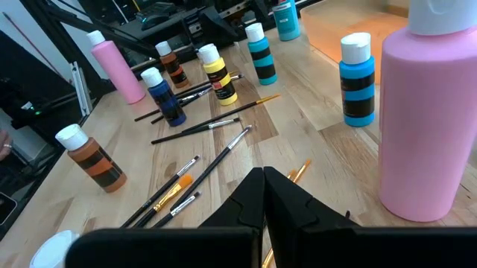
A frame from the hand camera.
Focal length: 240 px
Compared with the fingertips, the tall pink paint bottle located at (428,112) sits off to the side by nine centimetres right.
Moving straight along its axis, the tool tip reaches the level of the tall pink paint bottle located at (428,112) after three centimetres.
